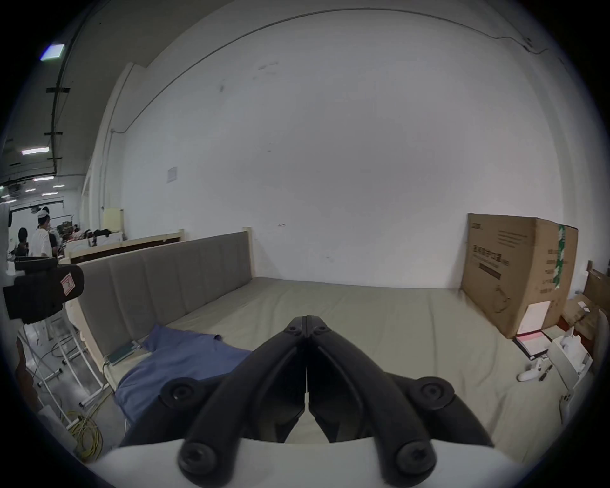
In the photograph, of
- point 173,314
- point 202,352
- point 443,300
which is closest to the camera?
point 202,352

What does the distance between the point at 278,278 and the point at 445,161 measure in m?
1.402

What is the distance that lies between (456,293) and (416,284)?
0.282m

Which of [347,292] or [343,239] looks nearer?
[347,292]

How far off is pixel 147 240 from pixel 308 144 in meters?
1.526

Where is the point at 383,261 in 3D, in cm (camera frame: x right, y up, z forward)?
(48.9, -10.9, 105.1)

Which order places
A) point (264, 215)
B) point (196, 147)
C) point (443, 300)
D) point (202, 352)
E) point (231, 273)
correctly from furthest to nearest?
point (196, 147), point (264, 215), point (231, 273), point (443, 300), point (202, 352)

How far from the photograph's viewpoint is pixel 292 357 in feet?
0.236

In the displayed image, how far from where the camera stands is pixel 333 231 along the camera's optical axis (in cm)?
112.3

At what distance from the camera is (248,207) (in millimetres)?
1295

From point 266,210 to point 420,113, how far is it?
49.77 inches

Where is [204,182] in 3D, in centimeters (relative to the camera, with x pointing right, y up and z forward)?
(-90.7, 56.1, 140.8)

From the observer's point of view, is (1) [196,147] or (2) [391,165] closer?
(2) [391,165]

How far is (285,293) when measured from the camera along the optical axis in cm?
101.7

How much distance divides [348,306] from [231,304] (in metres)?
0.604

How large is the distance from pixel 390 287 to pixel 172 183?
2284 millimetres

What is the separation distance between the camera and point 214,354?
0.495 meters

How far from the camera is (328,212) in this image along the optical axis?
3.653 ft

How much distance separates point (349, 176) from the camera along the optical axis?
3.395ft

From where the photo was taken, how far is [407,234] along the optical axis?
3.210 feet

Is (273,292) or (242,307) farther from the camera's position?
(273,292)

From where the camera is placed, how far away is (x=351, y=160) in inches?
39.88

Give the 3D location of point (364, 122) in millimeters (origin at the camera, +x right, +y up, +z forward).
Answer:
(381, 777, 938)
